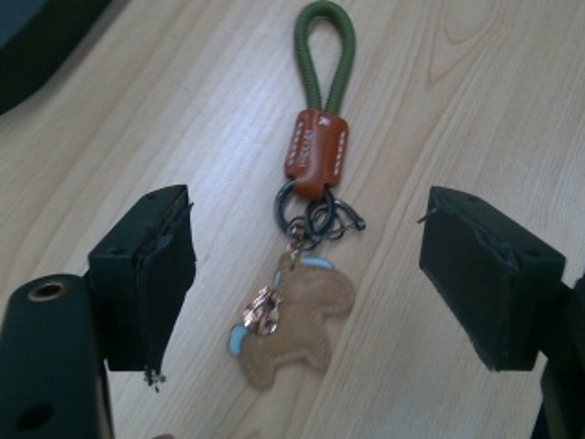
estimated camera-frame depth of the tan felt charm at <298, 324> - 6.5 inches
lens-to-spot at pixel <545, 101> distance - 8.1 inches
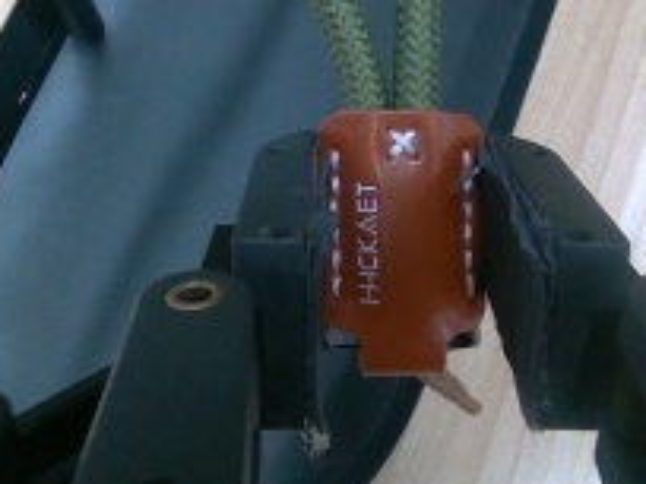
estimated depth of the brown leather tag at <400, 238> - 3.8 inches
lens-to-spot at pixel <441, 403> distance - 9.1 inches
